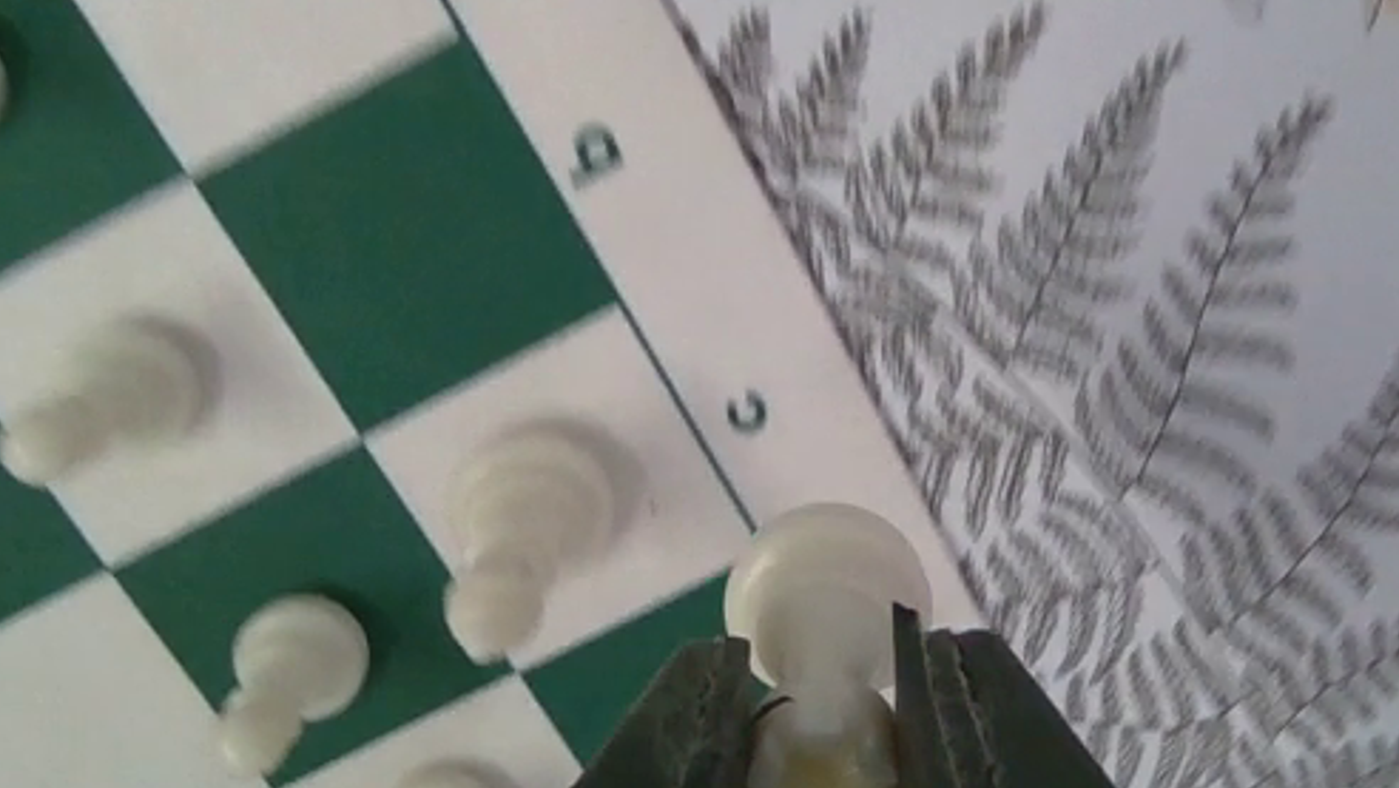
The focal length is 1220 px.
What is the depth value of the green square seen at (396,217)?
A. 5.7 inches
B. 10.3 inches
A
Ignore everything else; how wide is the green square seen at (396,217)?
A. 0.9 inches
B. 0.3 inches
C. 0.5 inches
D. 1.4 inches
D
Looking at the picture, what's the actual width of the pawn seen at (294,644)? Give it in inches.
0.6 inches
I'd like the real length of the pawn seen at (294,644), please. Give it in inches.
0.8 inches
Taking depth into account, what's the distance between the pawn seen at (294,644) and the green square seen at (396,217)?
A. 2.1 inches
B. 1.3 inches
A
